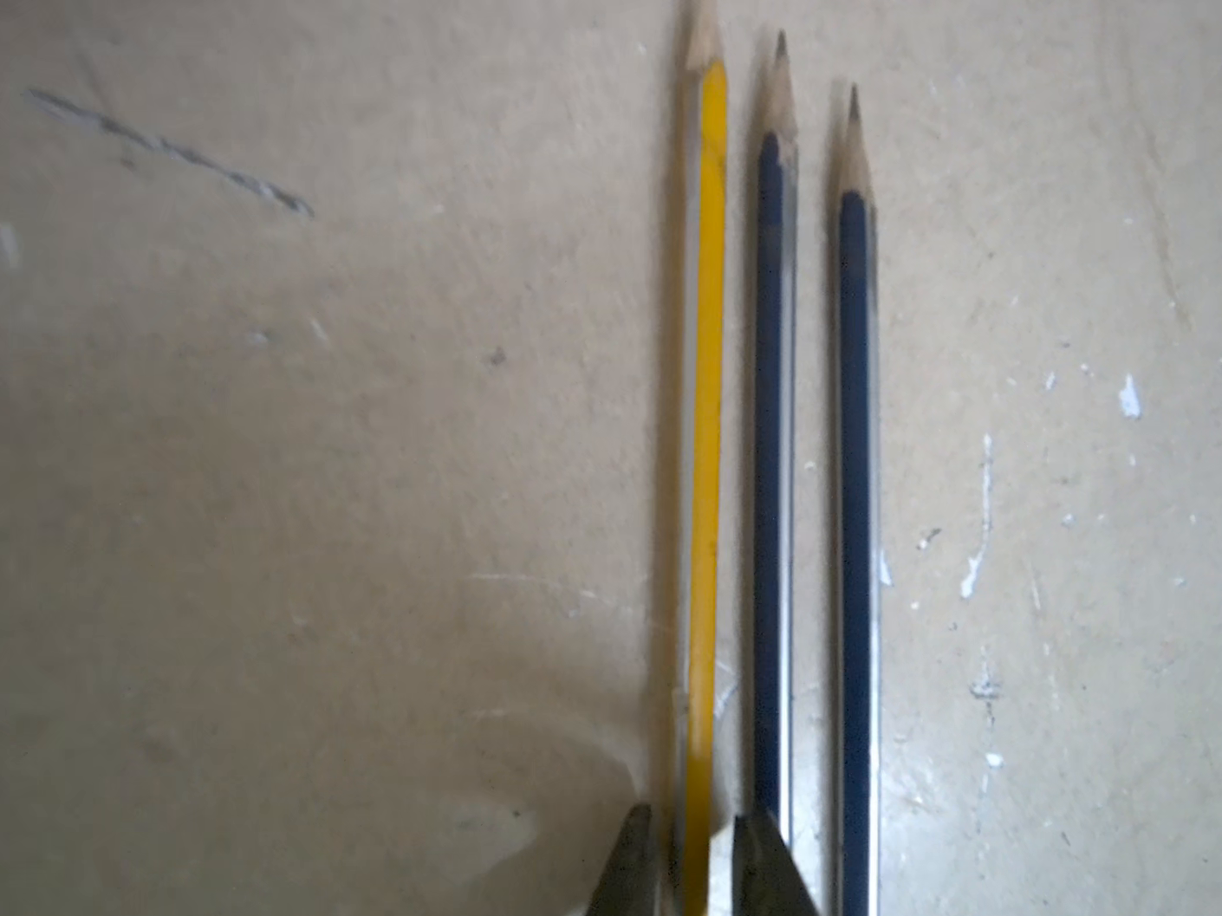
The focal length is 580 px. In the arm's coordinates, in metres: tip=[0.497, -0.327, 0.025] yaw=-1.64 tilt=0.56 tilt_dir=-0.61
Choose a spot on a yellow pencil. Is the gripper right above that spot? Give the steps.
Yellow pencil: at (705, 70)
Spot straight below the gripper: (692, 832)
Offset right in the image: about 0.002 m
Offset up in the image: about 0.118 m
Image right, in the arm's axes = (cos(yaw), sin(yaw)) = (cos(-1.64), sin(-1.64)) = (-0.069, -0.998)
Image up, in the arm's axes = (-sin(yaw), cos(yaw)) = (0.998, -0.069)
Move = offset right * image right + offset up * image up = 0.002 * (-0.069, -0.998) + 0.118 * (0.998, -0.069) = (0.118, -0.010) m
Target = tip + move = (0.497, -0.327) + (0.118, -0.010) = (0.615, -0.337) m
Distance to move = sqrt(0.118^2 + (-0.010)^2) = 0.118 m
Lined up (within 0.02 m)? 0.118 >= 0.02, so no
